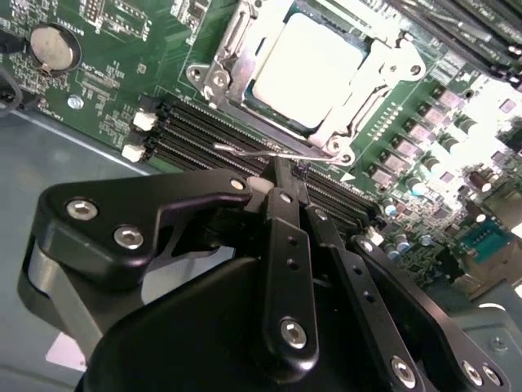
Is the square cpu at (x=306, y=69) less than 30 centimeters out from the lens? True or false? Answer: true
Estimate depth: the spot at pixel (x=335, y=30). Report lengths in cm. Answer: 14.7 centimeters
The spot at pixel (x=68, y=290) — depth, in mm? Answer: 66 millimeters
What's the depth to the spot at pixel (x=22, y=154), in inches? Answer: 6.3 inches
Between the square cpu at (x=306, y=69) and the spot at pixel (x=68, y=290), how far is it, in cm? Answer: 13.3 centimeters
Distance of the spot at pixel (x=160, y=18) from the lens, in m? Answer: 0.152 meters
